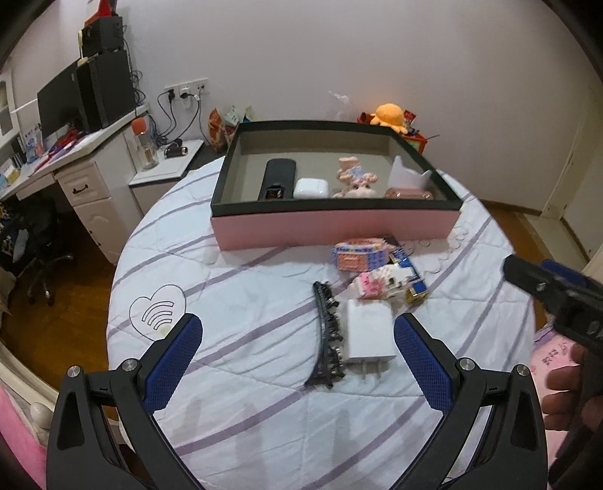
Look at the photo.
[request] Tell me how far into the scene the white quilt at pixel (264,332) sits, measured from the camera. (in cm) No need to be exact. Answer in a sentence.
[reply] It's roughly 18 centimetres from the lens.
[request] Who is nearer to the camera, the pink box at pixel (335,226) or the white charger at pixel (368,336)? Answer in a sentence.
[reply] The white charger is closest.
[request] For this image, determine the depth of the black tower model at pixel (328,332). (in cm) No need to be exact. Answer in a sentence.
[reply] That's 17 centimetres.
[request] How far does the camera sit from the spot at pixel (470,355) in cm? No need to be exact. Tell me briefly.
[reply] 15 centimetres, roughly.
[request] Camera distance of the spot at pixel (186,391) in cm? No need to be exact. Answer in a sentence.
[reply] That's 14 centimetres.
